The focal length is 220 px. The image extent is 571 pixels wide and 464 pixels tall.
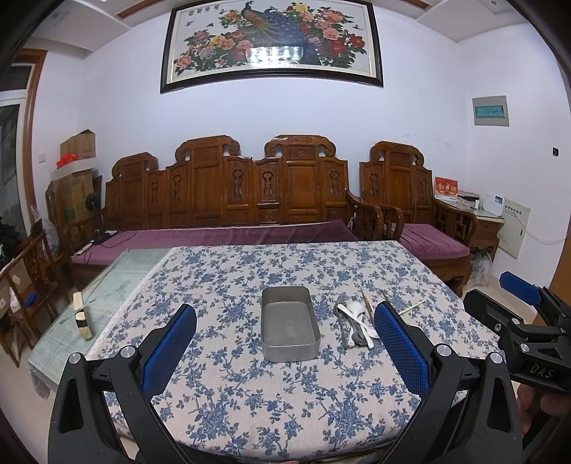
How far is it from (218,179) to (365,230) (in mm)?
1073

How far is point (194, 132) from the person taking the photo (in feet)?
4.702

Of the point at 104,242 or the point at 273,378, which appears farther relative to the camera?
the point at 104,242

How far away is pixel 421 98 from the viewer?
4.362 feet

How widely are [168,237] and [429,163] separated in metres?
2.161

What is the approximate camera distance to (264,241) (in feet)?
4.162

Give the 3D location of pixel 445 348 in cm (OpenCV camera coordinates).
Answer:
(6.4, 4.3, 6.3)

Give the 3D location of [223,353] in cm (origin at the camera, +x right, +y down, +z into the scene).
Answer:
(-13.4, 24.2, 42.3)

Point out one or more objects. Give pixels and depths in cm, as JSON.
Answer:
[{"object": "flowered tablecloth", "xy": [250, 400], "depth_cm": 32.1}]

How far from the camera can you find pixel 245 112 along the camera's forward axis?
1.399m

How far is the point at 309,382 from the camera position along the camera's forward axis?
0.358 metres

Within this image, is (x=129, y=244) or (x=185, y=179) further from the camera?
(x=185, y=179)

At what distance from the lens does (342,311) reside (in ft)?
1.768

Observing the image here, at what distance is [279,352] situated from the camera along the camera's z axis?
0.392 m

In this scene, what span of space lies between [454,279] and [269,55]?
211.0 cm

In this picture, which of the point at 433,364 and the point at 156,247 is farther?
the point at 156,247

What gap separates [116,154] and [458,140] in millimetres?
3186

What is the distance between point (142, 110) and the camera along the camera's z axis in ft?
4.310
